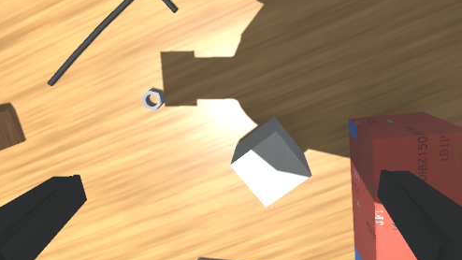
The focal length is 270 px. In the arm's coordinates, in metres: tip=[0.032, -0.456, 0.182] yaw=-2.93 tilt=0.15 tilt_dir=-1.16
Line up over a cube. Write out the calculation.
Cube: at (270, 162)
Going straight down, the gripper lands at: (250, 108)
Gap right in the picture ≈ 0.014 m
Gap up in the picture ≈ -0.025 m
Picture right, in the arm's axes = (cos(yaw), sin(yaw)) = (cos(-2.93), sin(-2.93)) = (-0.978, -0.210)
Picture up, in the arm's axes = (-sin(yaw), cos(yaw)) = (0.210, -0.978)
Move = gap right × picture right + gap up × picture up = 0.014 × (-0.978, -0.210) + (-0.025) × (0.210, -0.978) = (-0.019, 0.022) m
Goal = tip + move = (0.032, -0.456) + (-0.019, 0.022) = (0.013, -0.434) m
Length of the move = √((-0.019)² + 0.022²) = 0.029 m
Lined up before moving (within 0.02 m)? 0.029 ≥ 0.02, so no
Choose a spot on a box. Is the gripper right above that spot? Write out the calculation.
Box: at (373, 227)
Going straight down, the gripper lands at: (250, 108)
Gap right in the picture ≈ 0.073 m
Gap up in the picture ≈ -0.063 m
Picture right, in the arm's axes = (cos(yaw), sin(yaw)) = (cos(-2.93), sin(-2.93)) = (-0.978, -0.210)
Picture up, in the arm's axes = (-sin(yaw), cos(yaw)) = (0.210, -0.978)
Move = gap right × picture right + gap up × picture up = 0.073 × (-0.978, -0.210) + (-0.063) × (0.210, -0.978) = (-0.085, 0.046) m
Goal = tip + move = (0.032, -0.456) + (-0.085, 0.046) = (-0.053, -0.410) m
Length of the move = √((-0.085)² + 0.046²) = 0.097 m
Lined up (within 0.02 m)? 0.097 ≥ 0.02, so no
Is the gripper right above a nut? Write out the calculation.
Nut: at (148, 101)
Going straight down, the gripper lands at: (250, 108)
Gap right in the picture ≈ -0.072 m
Gap up in the picture ≈ 0.007 m
Picture right, in the arm's axes = (cos(yaw), sin(yaw)) = (cos(-2.93), sin(-2.93)) = (-0.978, -0.210)
Picture up, in the arm's axes = (-sin(yaw), cos(yaw)) = (0.210, -0.978)
Move = gap right × picture right + gap up × picture up = -0.072 × (-0.978, -0.210) + 0.007 × (0.210, -0.978) = (0.072, 0.008) m
Goal = tip + move = (0.032, -0.456) + (0.072, 0.008) = (0.104, -0.448) m
Length of the move = √(0.072² + 0.008²) = 0.072 m
Lined up (within 0.02 m)? 0.072 ≥ 0.02, so no
